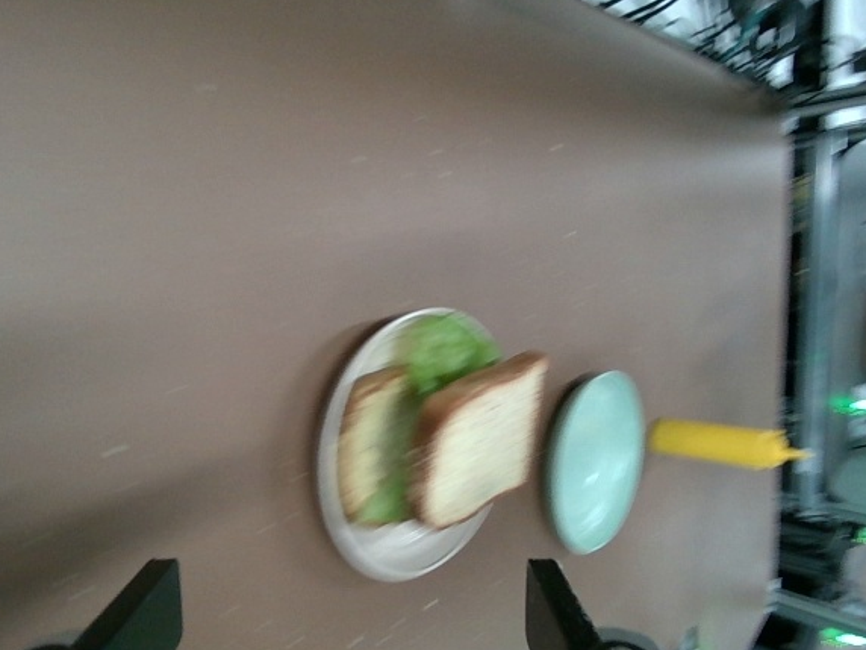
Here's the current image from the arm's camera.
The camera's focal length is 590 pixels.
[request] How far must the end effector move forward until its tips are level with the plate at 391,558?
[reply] 25.2 centimeters ahead.
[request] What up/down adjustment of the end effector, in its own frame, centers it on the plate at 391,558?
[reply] It's 11.2 centimeters down in the gripper's frame.
